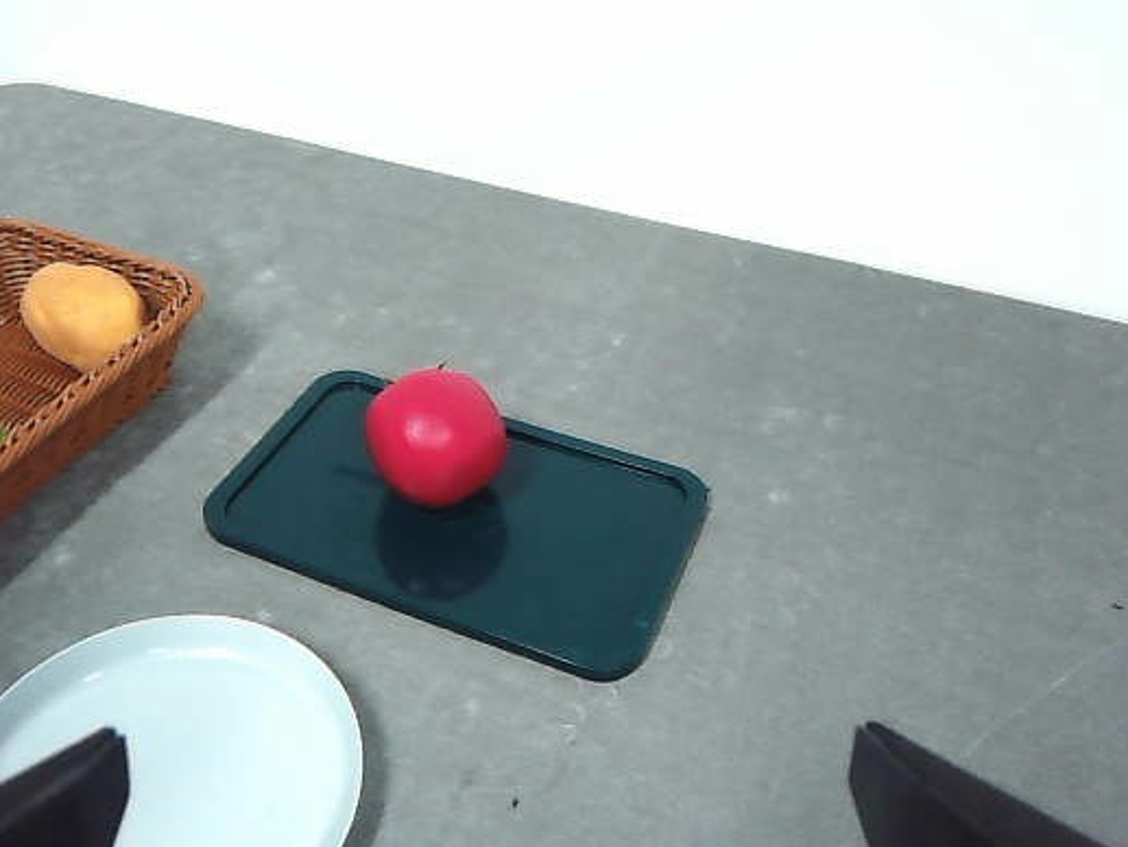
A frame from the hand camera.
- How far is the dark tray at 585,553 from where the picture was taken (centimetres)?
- I'd estimate 55.2cm.
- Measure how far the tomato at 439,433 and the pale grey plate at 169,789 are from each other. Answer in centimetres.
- Approximately 22.1cm.
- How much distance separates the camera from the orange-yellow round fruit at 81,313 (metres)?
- It's 0.599m away.
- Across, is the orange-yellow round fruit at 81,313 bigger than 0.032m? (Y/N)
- Y
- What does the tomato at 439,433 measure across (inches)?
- I'd say 3.0in.
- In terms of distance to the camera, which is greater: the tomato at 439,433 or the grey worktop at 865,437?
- It would be the grey worktop.
